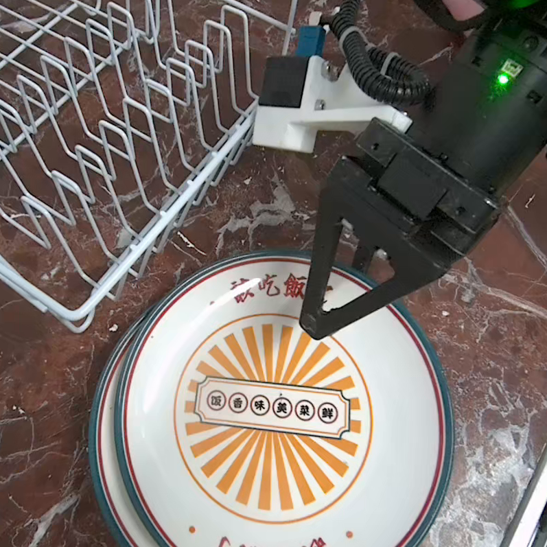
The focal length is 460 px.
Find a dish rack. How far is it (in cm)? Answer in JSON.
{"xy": [16, 65], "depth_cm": 47.0}
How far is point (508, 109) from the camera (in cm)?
19.7
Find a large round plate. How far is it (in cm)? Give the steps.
Pixel: (287, 437)
Edge pixels: (130, 352), (435, 515)
Apparent size = sqrt((435 - 130)**2 + (515 - 352)**2) = 346 px
Actual size ~ 20.2 cm
Distance from the camera = focal length * actual size / apparent size = 460 * 20.2 / 346 = 26.9 cm
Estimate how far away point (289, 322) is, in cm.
32.3
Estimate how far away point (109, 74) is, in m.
0.471
